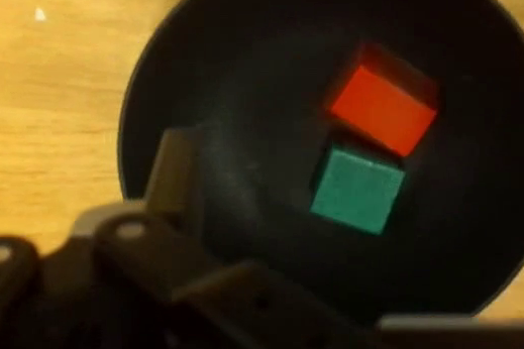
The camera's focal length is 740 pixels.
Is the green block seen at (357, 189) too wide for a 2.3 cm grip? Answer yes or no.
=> Yes
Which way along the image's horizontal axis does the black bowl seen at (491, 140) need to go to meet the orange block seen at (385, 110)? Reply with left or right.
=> Left
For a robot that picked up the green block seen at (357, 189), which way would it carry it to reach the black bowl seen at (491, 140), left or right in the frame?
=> Right
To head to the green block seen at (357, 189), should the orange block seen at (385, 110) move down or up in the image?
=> Down
